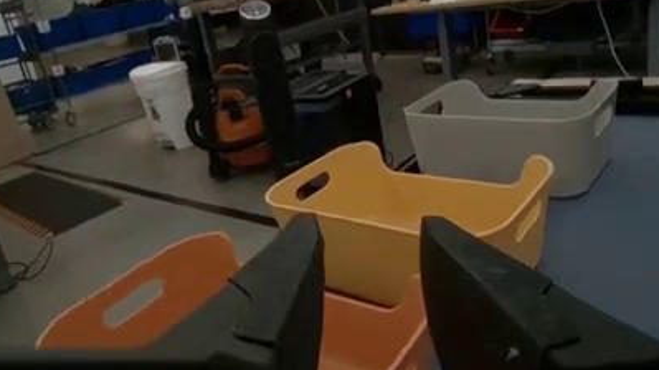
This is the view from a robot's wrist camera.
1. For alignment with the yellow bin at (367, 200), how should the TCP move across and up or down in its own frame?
right 26 mm, down 169 mm
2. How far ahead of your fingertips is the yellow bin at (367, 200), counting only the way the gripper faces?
377 mm
